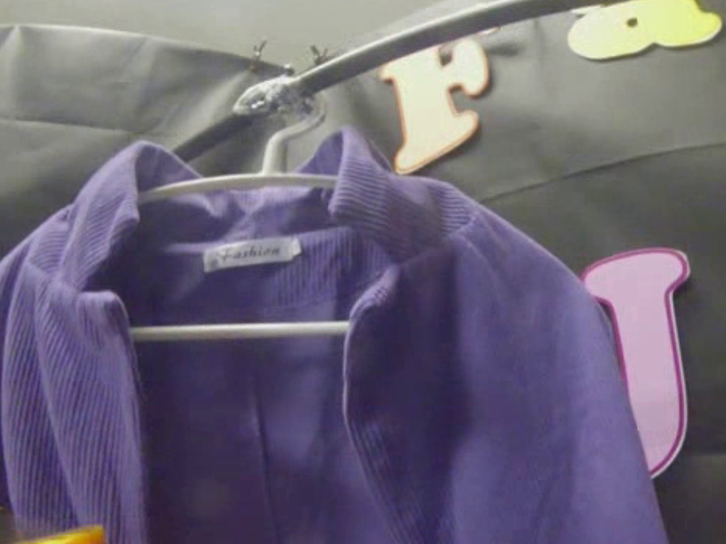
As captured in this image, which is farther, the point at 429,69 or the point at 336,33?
the point at 336,33

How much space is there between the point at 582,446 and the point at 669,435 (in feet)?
0.960

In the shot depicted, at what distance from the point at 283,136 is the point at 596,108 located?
47.2 cm

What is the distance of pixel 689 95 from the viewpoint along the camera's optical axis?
1.613 ft

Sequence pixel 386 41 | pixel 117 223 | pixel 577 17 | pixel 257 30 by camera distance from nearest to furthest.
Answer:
pixel 117 223 < pixel 386 41 < pixel 577 17 < pixel 257 30

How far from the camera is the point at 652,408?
423mm

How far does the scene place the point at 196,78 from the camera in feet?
3.188

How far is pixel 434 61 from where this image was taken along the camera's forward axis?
824 millimetres

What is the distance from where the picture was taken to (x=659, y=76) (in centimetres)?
53.0

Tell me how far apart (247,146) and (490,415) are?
0.820 m

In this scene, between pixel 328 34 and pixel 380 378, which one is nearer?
pixel 380 378

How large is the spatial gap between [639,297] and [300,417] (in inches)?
15.47

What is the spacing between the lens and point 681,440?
39.0 centimetres

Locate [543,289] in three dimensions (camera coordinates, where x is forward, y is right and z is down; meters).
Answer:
(0.247, 0.093, 0.009)

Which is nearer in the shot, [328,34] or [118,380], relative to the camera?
[118,380]

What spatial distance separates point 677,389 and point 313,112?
1.421 feet

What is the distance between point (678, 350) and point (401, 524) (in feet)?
1.227

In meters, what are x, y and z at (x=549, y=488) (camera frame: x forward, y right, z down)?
(0.200, 0.086, 0.114)

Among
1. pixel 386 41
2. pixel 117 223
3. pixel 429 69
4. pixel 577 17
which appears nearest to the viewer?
pixel 117 223

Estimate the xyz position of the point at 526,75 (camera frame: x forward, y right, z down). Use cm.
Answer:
(68.3, 22.4, -35.5)

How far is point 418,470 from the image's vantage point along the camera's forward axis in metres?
0.211

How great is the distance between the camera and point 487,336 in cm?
23.1

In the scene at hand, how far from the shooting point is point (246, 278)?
26.6 centimetres
